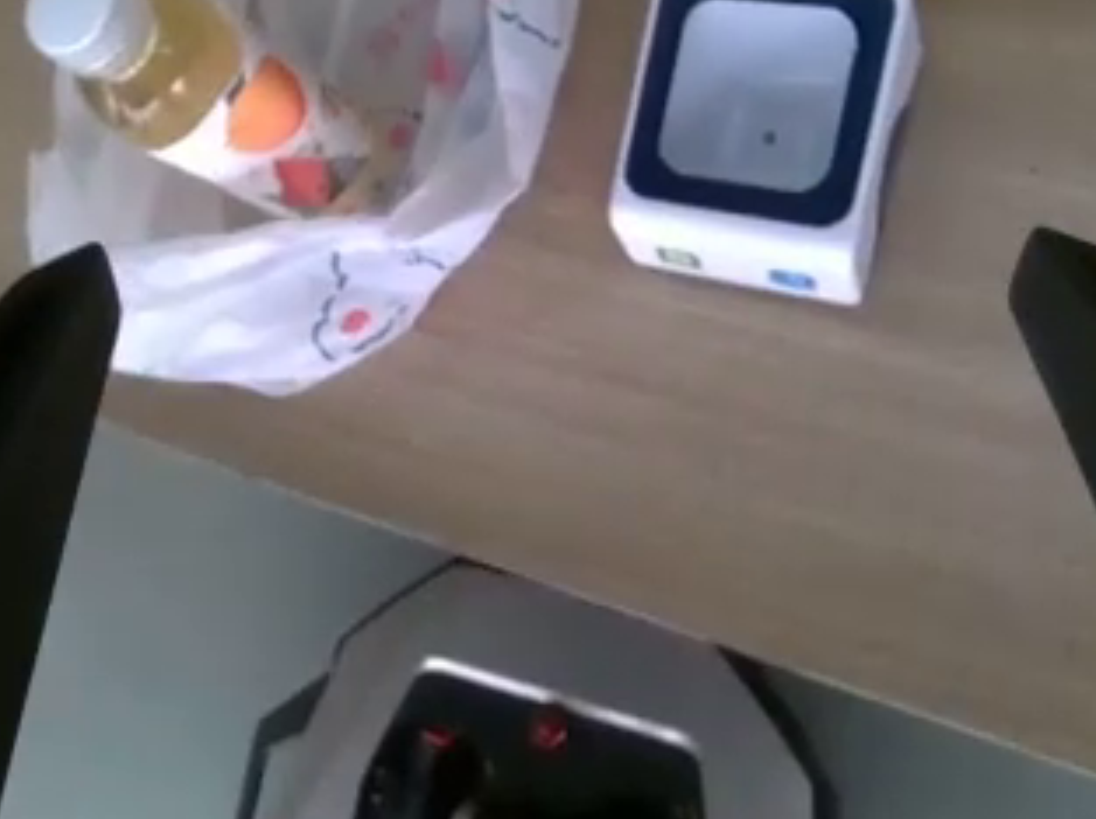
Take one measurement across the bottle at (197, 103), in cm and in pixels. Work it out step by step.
True size ≈ 5.7 cm
Opposite edges: (157, 154), (252, 37)
Size in pixels = √((252 - 157)² + (154 - 37)²) = 151 px
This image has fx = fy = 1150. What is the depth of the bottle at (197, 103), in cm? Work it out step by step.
Distance = focal length · true size / size in pixels = 1150 · 5.7 / 151 = 43.4 cm
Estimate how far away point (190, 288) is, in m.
0.454
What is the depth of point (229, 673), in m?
1.331
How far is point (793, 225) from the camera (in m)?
0.407
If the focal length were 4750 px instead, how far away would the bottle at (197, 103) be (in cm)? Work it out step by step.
Distance = focal length · true size / size in pixels = 4750 · 5.7 / 151 = 179.3 cm
